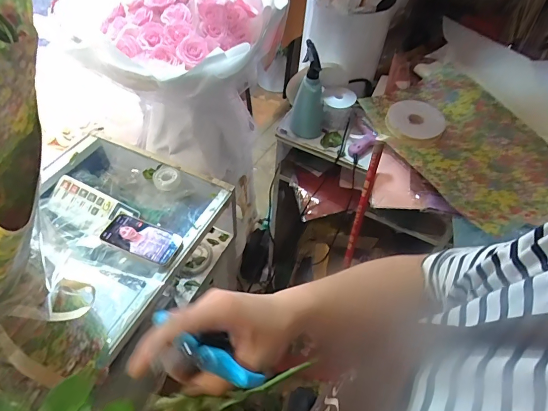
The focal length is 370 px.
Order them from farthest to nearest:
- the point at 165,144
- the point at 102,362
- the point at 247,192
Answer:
the point at 247,192, the point at 165,144, the point at 102,362

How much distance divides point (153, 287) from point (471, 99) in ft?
3.091

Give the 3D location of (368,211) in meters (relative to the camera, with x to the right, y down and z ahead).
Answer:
(0.270, 0.018, 1.066)

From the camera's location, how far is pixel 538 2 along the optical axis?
40.03 inches

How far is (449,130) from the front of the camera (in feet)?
3.204

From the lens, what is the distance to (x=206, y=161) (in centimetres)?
103.0

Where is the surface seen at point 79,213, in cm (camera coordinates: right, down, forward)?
(-43.3, 1.7, 82.6)

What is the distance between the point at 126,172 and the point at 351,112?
60.0cm

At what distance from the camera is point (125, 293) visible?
2.119ft

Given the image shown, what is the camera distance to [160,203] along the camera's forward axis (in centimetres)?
83.2

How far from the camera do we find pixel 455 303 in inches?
13.06

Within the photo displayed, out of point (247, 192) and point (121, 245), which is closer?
point (121, 245)

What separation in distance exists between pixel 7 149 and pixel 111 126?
954mm

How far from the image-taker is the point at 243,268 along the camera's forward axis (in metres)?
1.543

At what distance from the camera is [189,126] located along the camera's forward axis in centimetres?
98.1

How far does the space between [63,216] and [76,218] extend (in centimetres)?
2.7

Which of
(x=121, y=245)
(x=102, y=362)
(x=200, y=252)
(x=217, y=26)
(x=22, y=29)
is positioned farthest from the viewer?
(x=200, y=252)

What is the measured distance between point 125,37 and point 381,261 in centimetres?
70.1

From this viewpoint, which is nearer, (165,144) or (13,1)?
(13,1)

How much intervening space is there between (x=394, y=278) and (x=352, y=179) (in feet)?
2.287

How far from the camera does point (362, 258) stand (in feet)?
4.286

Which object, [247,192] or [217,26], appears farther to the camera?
[247,192]

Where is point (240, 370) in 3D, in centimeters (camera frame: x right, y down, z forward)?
(-2.3, 11.3, 25.4)
